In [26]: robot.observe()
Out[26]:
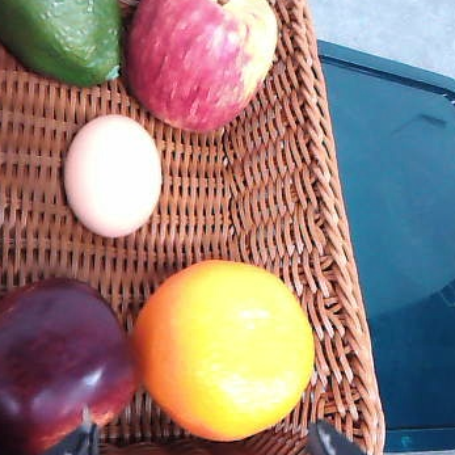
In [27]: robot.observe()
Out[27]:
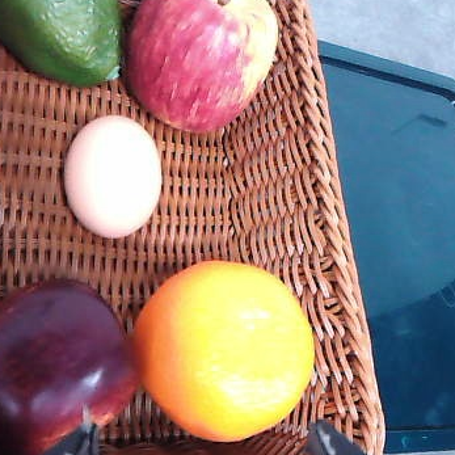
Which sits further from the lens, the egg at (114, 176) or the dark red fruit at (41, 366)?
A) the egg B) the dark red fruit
A
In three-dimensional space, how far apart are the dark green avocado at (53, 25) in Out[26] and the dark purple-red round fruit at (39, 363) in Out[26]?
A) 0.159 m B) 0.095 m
A
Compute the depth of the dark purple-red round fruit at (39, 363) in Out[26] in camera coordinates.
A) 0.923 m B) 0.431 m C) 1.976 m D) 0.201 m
D
